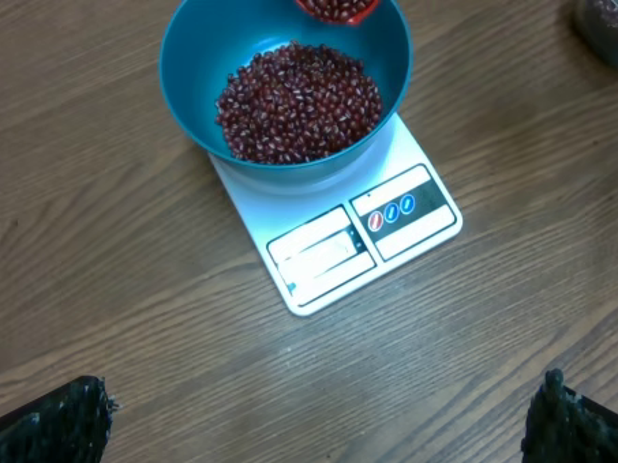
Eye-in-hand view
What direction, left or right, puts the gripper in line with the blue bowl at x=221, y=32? left
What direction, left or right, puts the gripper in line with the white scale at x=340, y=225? right
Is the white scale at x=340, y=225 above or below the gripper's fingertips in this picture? Above.
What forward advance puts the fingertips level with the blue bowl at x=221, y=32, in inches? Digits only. 12
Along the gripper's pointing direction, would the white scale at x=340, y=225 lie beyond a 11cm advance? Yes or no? Yes.
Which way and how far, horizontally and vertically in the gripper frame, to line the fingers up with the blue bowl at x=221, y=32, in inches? 3 to the left / 3 up
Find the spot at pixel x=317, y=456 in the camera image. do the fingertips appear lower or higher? Higher.
